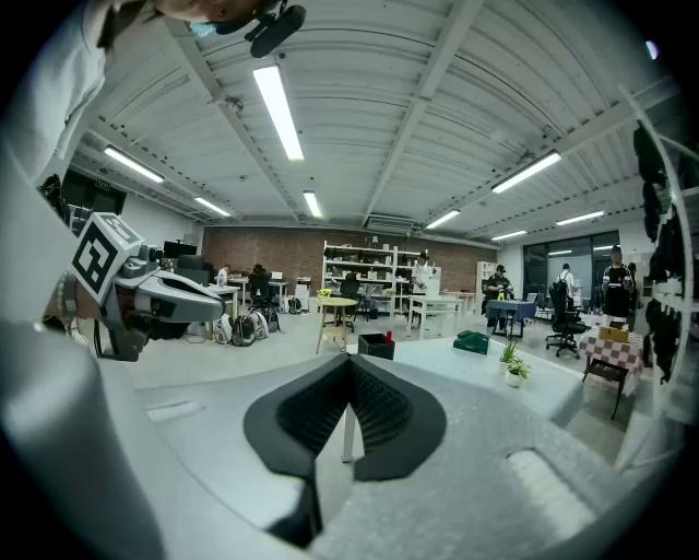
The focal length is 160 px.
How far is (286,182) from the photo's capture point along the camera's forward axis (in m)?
2.938

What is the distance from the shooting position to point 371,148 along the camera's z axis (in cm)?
196.7

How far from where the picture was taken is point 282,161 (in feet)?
7.485

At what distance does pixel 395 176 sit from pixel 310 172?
150.5cm

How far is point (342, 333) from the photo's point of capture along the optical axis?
85.98 inches

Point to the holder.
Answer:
(376, 345)

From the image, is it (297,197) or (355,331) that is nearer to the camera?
(355,331)

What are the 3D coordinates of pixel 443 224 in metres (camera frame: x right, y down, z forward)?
(2.803, -1.480, 4.380)

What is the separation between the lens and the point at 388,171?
2192 mm

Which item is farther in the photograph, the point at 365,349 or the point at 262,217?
the point at 262,217

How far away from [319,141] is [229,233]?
4.557 m

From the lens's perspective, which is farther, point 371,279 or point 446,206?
point 371,279

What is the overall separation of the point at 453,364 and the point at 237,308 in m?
3.027

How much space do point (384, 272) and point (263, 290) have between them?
321.1 centimetres

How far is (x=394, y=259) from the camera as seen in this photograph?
4440mm

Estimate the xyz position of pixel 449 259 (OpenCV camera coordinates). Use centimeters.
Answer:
(312.6, -47.0, 467.3)

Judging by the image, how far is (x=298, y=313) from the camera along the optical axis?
4114 millimetres

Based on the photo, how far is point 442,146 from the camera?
1.698 metres
